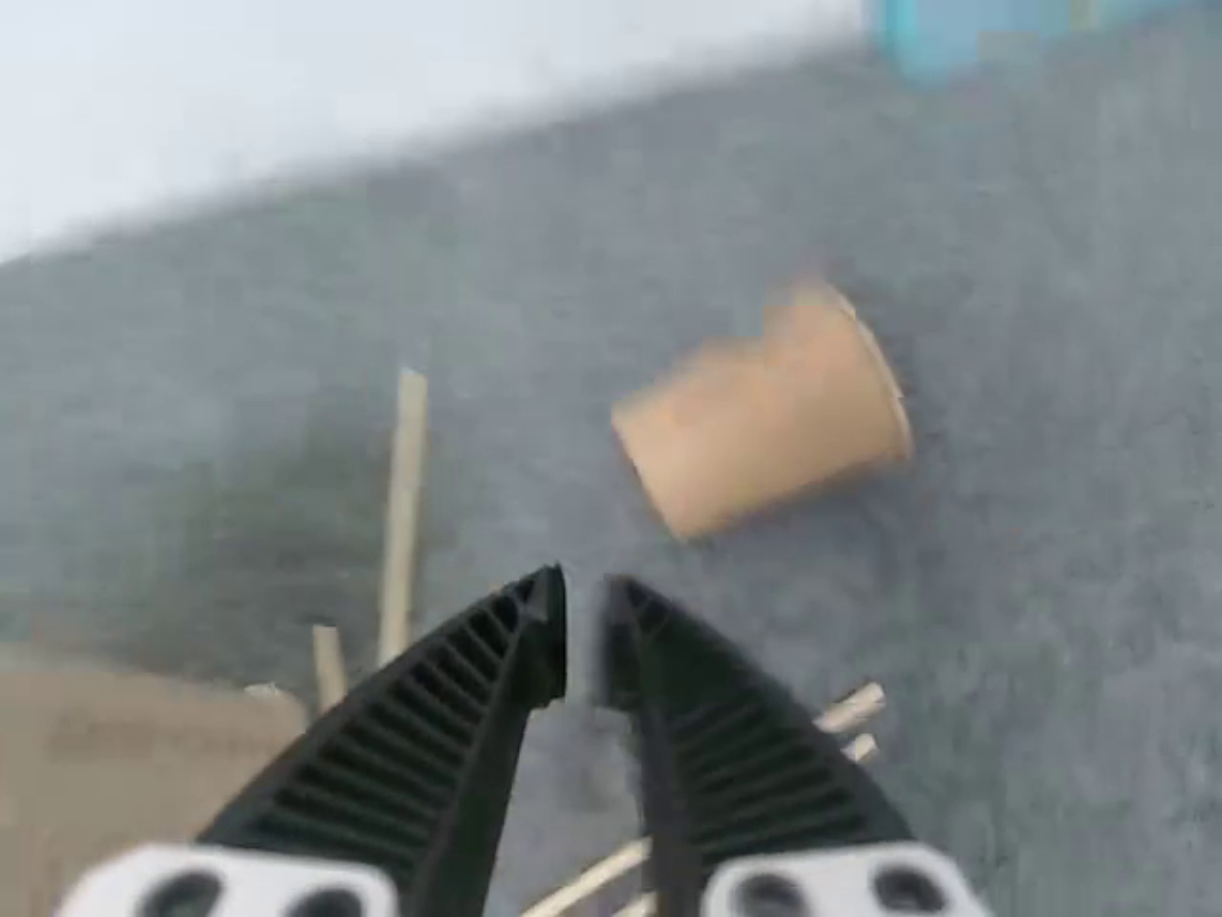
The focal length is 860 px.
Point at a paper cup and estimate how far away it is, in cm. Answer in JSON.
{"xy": [766, 419], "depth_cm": 28.4}
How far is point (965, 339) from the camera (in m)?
0.360
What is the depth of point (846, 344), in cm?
27.4
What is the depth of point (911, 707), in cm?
30.4
